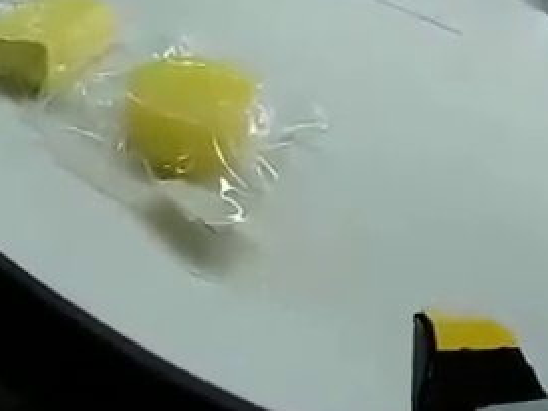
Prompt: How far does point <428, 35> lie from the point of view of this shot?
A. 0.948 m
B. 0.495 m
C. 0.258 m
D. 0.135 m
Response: B

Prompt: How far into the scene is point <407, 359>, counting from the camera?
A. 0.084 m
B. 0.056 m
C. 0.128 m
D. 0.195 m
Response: D

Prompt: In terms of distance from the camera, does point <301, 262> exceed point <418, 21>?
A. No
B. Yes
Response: A

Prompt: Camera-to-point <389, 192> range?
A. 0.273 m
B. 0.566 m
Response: A

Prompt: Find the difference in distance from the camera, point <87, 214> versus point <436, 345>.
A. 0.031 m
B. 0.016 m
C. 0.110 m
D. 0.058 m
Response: C

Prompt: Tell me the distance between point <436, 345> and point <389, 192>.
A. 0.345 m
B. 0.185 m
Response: B

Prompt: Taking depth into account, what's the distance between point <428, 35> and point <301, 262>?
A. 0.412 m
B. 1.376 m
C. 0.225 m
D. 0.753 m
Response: A

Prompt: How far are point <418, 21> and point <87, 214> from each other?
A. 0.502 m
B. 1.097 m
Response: A

